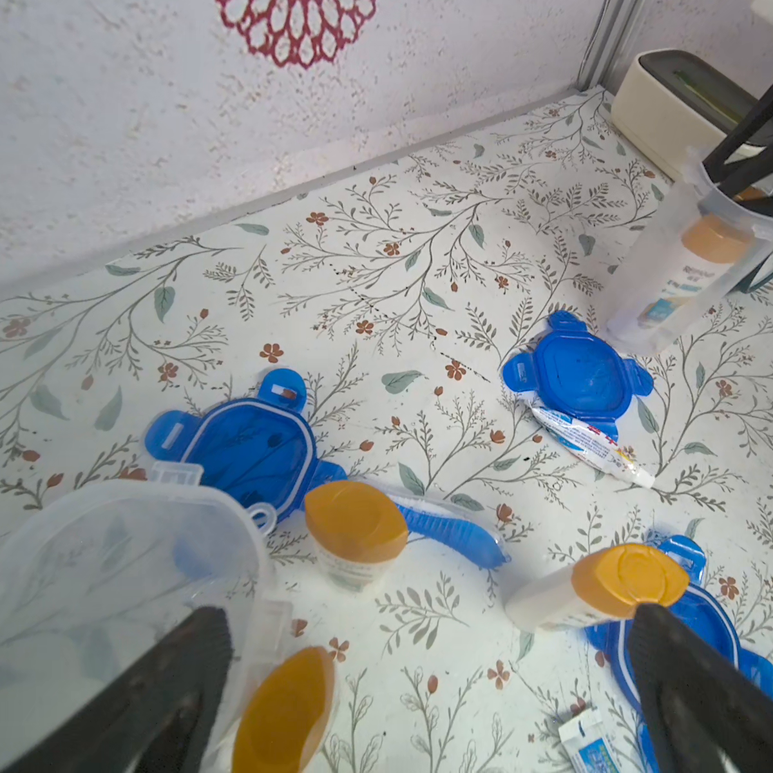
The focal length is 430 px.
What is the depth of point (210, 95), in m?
0.338
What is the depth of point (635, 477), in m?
0.313
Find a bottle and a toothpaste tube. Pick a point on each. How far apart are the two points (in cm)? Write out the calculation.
Bottle: pixel (594, 591), depth ≈ 17.0 cm
Toothpaste tube: pixel (585, 441), depth ≈ 31.8 cm
Gap across the image ≈ 5.8 cm
Depth gap = 31.8 - 17.0 = 14.8 cm
Straight-line distance = √(gap across the image² + depth gap²) = √(5.8² + 14.8²) = 15.9 cm
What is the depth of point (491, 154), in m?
0.485
